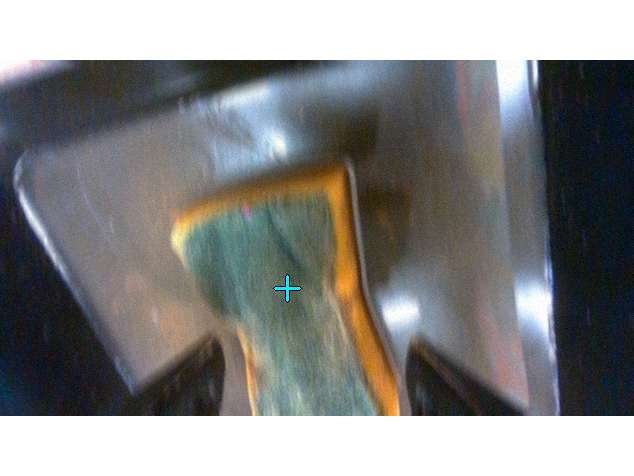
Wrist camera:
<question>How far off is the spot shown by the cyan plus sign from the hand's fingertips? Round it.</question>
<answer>2 cm</answer>
